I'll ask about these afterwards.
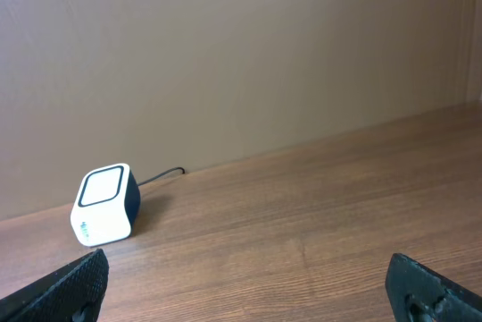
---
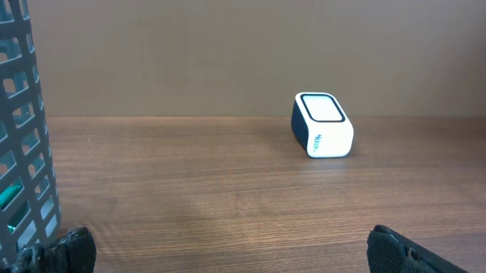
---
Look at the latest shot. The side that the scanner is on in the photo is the right.
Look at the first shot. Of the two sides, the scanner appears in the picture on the left.
